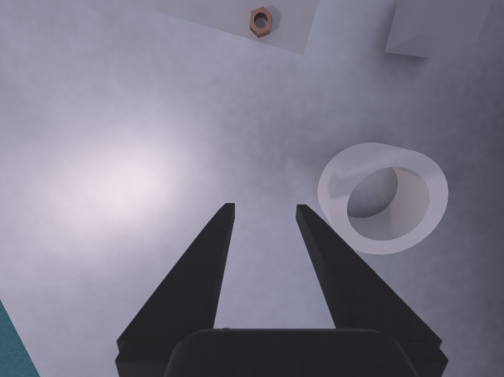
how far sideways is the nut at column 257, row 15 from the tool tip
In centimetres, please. left 0.6
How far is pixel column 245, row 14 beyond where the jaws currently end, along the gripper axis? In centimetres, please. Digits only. 7.4
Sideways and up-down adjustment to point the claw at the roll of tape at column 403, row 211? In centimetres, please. right 15.1, down 2.3
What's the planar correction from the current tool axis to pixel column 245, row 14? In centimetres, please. left 1.7, up 16.8
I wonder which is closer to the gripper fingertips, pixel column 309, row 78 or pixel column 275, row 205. pixel column 275, row 205
